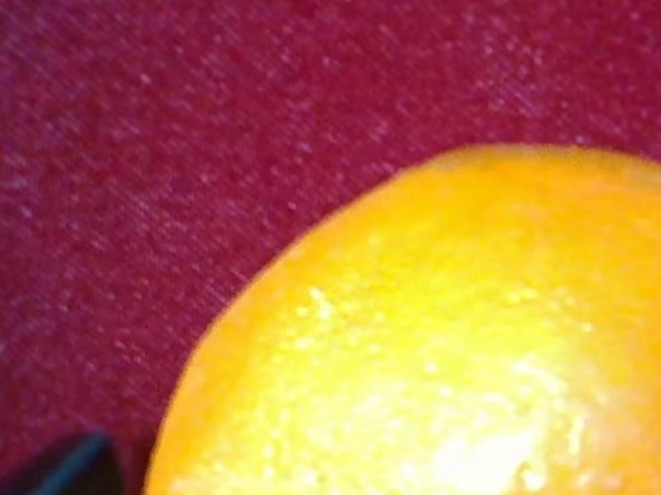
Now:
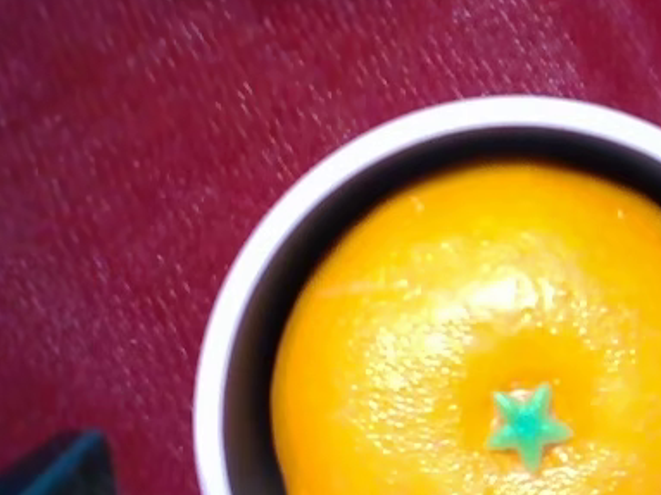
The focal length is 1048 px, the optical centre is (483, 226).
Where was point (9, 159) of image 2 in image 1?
out of view
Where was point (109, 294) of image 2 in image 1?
out of view
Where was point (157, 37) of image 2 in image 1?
out of view
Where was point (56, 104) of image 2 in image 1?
out of view
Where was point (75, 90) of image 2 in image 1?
out of view
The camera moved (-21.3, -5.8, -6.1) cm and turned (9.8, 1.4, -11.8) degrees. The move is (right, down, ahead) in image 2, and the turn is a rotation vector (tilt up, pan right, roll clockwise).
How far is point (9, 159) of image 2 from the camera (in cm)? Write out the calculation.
Same point in image 1: out of view, so can't triangulate
Depth by eye ≈ 20.0 cm
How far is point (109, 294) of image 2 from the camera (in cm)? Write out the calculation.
Same point in image 1: out of view, so can't triangulate
Depth by eye ≈ 19.9 cm
